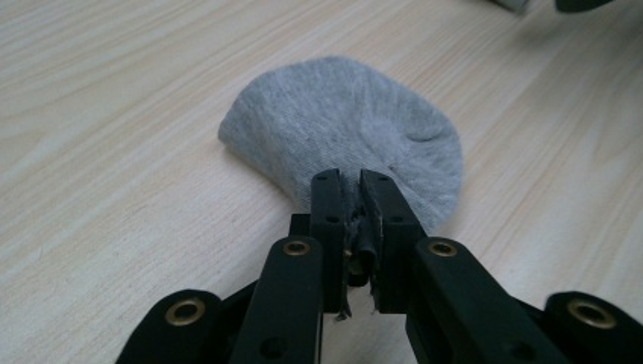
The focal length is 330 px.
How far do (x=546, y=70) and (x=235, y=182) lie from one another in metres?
0.166

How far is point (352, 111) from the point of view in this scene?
10.9 cm

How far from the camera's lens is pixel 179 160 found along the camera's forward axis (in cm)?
13.3

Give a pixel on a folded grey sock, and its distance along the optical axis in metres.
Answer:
(349, 125), 0.106 metres

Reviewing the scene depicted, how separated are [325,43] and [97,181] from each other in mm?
123

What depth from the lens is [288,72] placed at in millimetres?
103

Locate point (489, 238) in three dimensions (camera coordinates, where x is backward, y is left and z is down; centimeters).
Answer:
(-12.2, -6.3, 2.1)

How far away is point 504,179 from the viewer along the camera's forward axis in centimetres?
13.6

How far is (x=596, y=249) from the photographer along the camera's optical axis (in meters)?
0.122

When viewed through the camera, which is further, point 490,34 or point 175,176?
point 490,34

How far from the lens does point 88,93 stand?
0.148 meters

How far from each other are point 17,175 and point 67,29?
0.286 ft

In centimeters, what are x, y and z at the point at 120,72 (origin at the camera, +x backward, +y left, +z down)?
(-15.5, 9.6, -5.2)

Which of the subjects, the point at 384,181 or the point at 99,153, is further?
the point at 99,153

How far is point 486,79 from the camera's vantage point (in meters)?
0.164

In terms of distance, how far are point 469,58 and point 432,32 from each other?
0.025 m

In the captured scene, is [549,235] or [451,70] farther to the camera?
[451,70]

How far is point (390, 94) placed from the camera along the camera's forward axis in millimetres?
119
